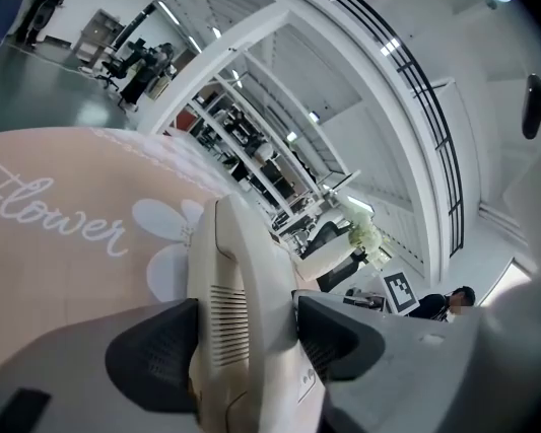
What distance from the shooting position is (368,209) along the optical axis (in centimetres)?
338.6

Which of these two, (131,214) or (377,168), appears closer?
(131,214)

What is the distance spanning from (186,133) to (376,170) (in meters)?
3.387

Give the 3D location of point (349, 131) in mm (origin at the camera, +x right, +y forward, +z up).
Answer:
(1508, 2573, 1586)

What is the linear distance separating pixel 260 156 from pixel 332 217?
13.918 feet

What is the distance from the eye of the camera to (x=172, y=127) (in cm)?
153.4

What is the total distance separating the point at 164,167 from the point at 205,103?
698.4cm

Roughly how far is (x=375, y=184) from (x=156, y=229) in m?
3.908

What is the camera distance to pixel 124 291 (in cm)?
7.3

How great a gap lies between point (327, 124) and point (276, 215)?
2.126 meters

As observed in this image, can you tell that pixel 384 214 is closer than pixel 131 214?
No

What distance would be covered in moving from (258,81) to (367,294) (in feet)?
8.173

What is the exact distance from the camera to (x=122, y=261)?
0.084 metres

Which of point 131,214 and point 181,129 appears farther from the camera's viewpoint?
point 181,129

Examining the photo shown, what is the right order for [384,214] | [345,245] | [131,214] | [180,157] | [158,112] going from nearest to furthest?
1. [131,214]
2. [180,157]
3. [345,245]
4. [158,112]
5. [384,214]

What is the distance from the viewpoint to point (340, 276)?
1.126 m

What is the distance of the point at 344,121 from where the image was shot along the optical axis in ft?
8.064

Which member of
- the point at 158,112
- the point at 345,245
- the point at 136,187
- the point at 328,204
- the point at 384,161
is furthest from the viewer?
the point at 328,204

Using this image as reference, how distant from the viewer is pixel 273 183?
247.7 cm

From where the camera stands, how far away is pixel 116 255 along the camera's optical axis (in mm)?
82

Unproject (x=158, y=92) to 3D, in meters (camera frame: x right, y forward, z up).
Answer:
(-3.270, 3.224, 3.891)

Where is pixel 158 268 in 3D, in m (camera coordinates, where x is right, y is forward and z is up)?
(-0.099, 0.111, -0.046)

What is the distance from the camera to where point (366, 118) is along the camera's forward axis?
1.940m
